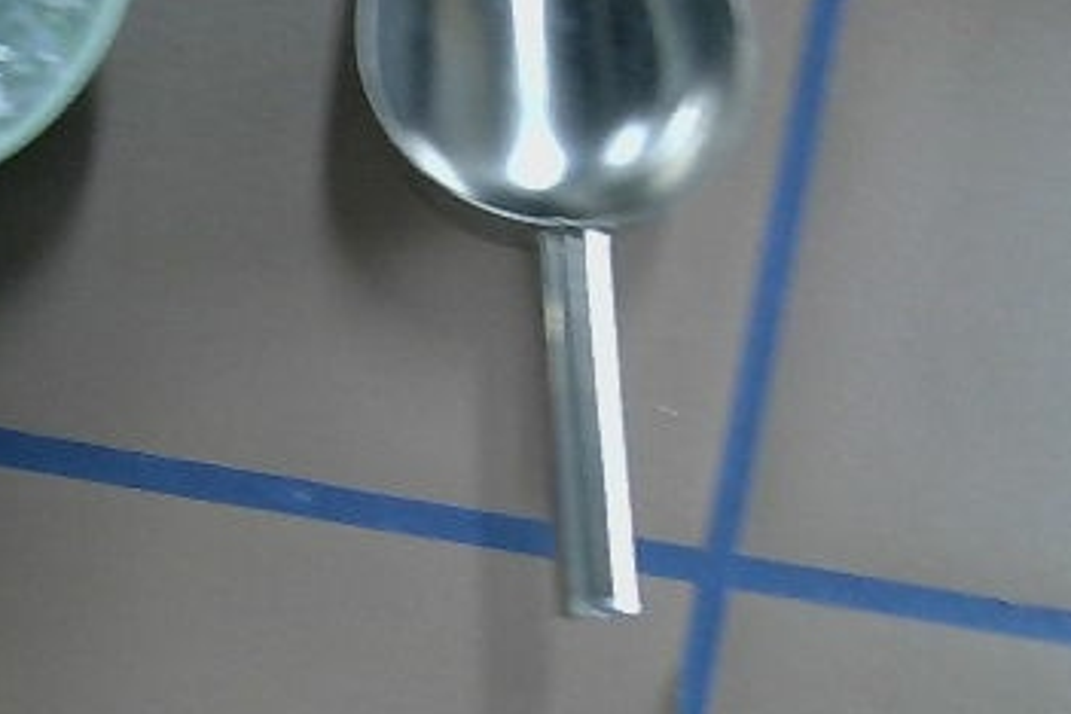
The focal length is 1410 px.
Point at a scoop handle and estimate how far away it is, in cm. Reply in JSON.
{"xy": [581, 312], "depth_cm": 34.4}
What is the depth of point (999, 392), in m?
0.41
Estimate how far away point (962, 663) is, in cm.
41.2
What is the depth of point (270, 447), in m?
0.38
